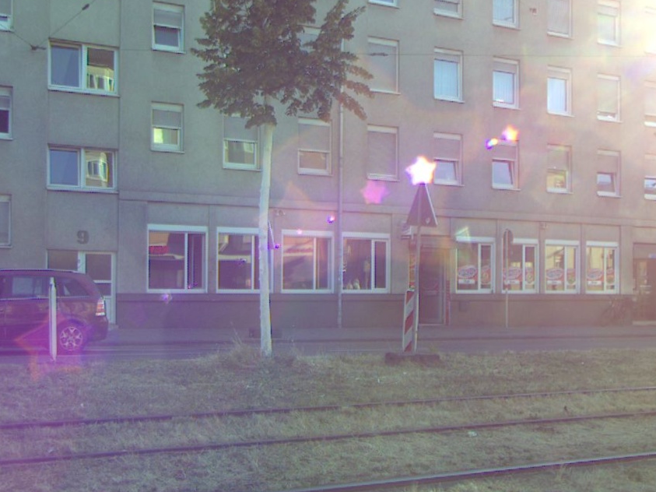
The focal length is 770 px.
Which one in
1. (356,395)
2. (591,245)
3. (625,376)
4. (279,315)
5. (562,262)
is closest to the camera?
(356,395)

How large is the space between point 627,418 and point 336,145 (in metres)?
16.4

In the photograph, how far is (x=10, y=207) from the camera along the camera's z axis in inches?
745

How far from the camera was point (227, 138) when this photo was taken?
25041 mm

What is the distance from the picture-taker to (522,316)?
28.2m

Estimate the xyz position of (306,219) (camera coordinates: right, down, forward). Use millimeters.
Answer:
(-714, -795, 23686)

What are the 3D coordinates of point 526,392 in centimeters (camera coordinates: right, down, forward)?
(240, 174, 984)

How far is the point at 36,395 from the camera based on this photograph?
26.4 feet

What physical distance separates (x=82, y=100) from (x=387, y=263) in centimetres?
1081

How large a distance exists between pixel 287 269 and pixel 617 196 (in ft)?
42.3

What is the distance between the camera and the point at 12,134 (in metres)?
19.0

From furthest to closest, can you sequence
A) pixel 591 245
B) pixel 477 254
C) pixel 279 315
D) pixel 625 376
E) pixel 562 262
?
1. pixel 591 245
2. pixel 562 262
3. pixel 477 254
4. pixel 279 315
5. pixel 625 376

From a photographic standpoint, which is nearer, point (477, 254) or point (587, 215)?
point (477, 254)

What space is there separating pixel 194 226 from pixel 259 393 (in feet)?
43.6

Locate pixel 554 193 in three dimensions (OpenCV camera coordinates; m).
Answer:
(7.98, -1.78, 29.10)

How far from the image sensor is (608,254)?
30781mm

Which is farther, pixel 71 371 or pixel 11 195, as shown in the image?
pixel 11 195

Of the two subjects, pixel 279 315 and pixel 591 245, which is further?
pixel 591 245

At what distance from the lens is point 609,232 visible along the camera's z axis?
1208 inches

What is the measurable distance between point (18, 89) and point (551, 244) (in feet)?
74.5

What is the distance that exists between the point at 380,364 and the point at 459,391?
1.96 metres

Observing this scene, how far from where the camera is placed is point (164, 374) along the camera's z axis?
9.54 m

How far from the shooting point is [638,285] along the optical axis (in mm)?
31695
